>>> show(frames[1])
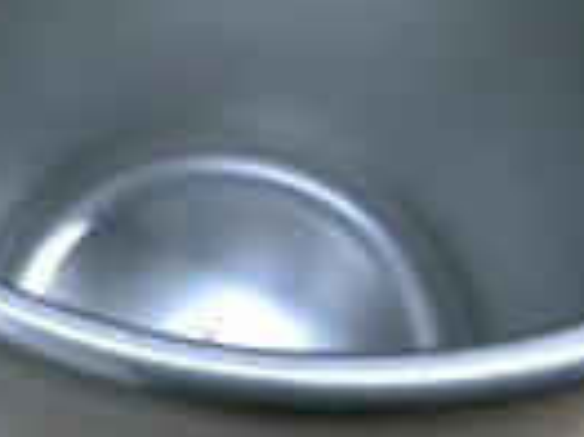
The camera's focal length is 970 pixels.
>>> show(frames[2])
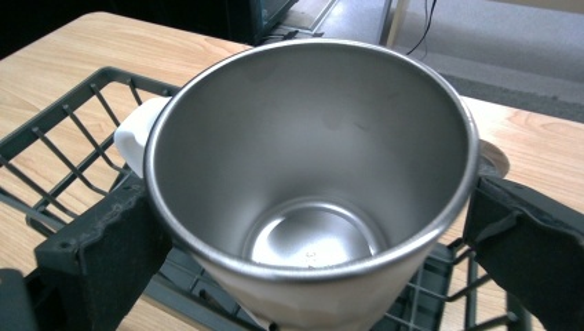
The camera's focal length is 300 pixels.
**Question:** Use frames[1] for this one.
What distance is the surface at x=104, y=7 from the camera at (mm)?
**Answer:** 105 millimeters

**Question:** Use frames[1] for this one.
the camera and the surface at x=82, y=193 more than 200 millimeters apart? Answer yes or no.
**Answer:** No

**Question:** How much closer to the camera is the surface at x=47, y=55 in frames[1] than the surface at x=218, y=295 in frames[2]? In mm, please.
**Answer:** 70 millimeters

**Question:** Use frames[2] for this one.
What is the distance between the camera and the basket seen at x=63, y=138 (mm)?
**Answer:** 294 millimeters

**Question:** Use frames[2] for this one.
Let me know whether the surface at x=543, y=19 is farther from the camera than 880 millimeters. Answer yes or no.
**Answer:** Yes

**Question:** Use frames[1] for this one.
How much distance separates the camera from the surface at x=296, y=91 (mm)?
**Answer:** 121 millimeters

